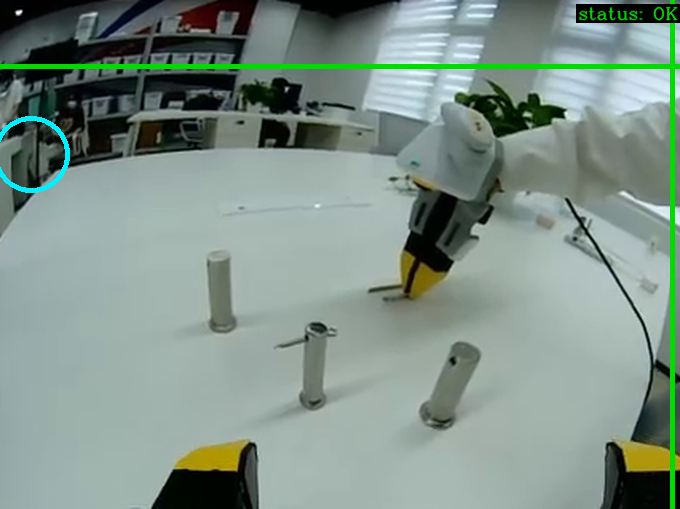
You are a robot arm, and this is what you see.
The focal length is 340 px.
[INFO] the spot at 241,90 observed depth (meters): 3.02
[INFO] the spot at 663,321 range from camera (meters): 0.42
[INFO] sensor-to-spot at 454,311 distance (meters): 0.35
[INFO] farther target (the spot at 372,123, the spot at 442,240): spot at 372,123
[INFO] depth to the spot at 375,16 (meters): 3.87
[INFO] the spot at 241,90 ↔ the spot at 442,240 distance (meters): 3.36
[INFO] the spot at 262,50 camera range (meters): 4.39
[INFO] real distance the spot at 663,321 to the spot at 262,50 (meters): 5.46
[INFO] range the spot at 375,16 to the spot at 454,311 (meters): 4.88
